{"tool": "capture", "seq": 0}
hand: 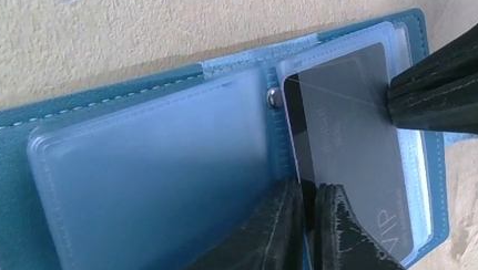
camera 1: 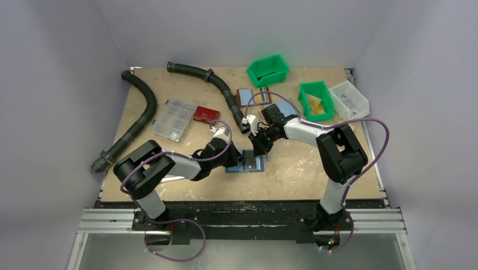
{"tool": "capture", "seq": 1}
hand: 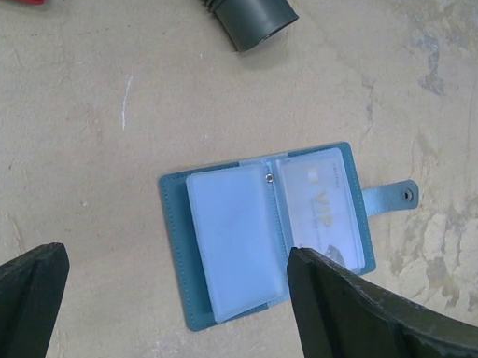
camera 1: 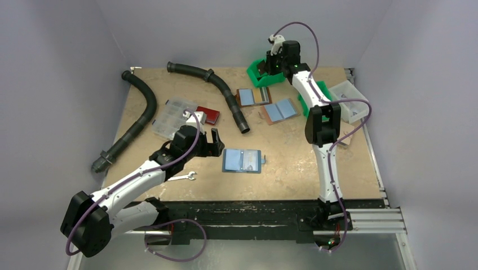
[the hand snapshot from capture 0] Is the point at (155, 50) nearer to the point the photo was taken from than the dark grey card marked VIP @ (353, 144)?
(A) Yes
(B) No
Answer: A
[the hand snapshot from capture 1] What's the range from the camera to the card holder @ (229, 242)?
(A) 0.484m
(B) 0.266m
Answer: B
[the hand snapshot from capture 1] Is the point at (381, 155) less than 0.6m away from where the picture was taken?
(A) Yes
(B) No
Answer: A
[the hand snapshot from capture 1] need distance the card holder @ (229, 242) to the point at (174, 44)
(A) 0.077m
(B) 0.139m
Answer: B
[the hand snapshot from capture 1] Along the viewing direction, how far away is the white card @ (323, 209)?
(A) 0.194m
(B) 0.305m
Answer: B
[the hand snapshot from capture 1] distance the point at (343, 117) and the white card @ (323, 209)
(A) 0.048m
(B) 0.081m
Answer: B
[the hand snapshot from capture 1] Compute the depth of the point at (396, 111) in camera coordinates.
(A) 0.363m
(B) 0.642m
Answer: A
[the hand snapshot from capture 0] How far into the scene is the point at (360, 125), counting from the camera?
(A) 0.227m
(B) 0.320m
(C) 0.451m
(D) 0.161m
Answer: D
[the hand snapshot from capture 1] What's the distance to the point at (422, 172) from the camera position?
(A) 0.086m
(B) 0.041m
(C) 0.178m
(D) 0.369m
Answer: D
